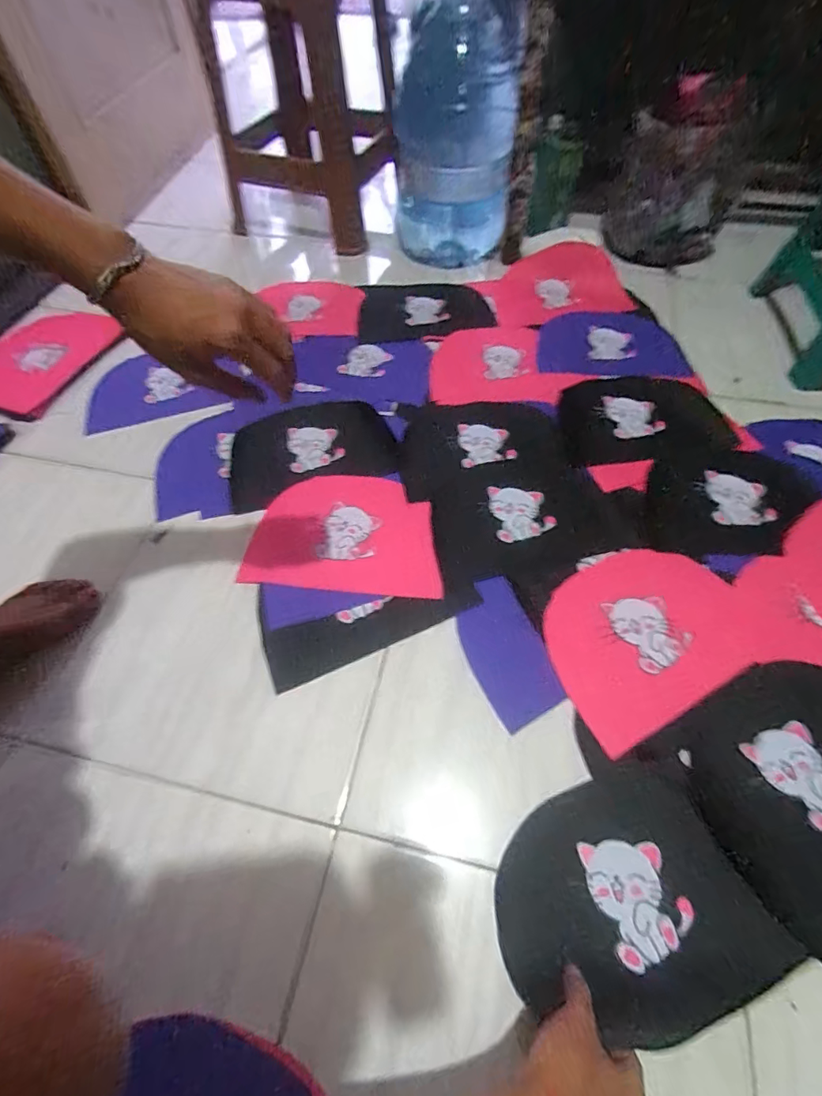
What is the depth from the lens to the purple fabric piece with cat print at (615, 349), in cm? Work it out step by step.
Opposite edges: (537, 348), (683, 352)
True span across the line of sight: about 28.6 cm
Apparent span = sqrt((683 - 537)^2 + (352 - 348)^2) = 146 px
Focal length: about 480 px
Depth = focal length * true span / apparent span = 480 * 28.6 / 146 = 94.0 cm
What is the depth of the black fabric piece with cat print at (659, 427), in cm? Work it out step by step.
Opposite edges: (562, 440), (730, 422)
True span across the line of sight: about 29.4 cm
Apparent span = sqrt((730 - 562)^2 + (440 - 422)^2) = 169 px
Depth = focal length * true span / apparent span = 480 * 29.4 / 169 = 83.5 cm
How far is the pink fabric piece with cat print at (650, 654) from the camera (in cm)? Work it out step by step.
Opposite edges: (567, 696), (732, 586)
True span across the line of sight: about 25.7 cm
Apparent span = sqrt((732 - 567)^2 + (696 - 586)^2) = 198 px
Depth = focal length * true span / apparent span = 480 * 25.7 / 198 = 62.3 cm
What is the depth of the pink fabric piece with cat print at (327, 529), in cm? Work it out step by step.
Opposite edges: (238, 568), (443, 589)
True span across the line of sight: about 30.6 cm
Apparent span = sqrt((443 - 238)^2 + (589 - 568)^2) = 206 px
Depth = focal length * true span / apparent span = 480 * 30.6 / 206 = 71.3 cm
